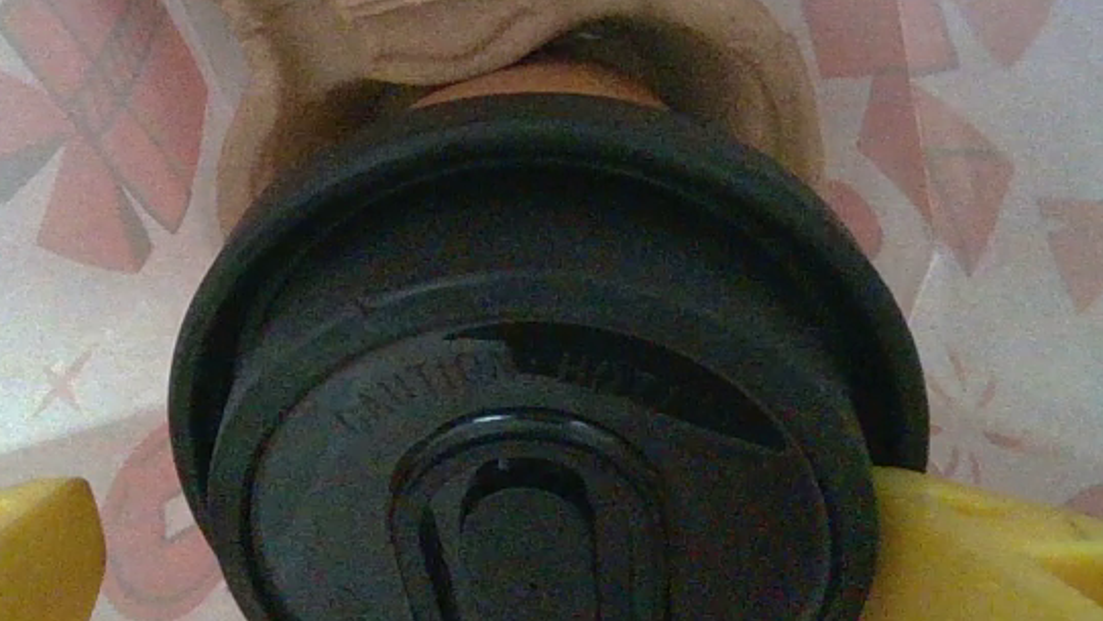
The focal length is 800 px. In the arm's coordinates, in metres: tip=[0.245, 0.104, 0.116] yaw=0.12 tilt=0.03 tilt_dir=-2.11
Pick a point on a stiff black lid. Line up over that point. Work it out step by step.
Stiff black lid: at (546, 381)
Going straight down, the gripper lands at: (469, 511)
Gap right in the image ≈ 0.007 m
Gap up in the image ≈ 0.028 m
Image right, in the arm's axes = (cos(yaw), sin(yaw)) = (cos(0.12), sin(0.12)) = (0.993, 0.120)
Image up, in the arm's axes = (-sin(yaw), cos(yaw)) = (-0.120, 0.993)
Move = gap right × image right + gap up × image up = 0.007 × (0.993, 0.120) + 0.028 × (-0.120, 0.993) = (0.004, 0.029) m
Goal = tip + move = (0.245, 0.104) + (0.004, 0.029) = (0.249, 0.133) m
Distance to move = √(0.004² + 0.029²) = 0.029 m
Lined up before moving (within 0.02 m)? 0.029 ≥ 0.02, so no
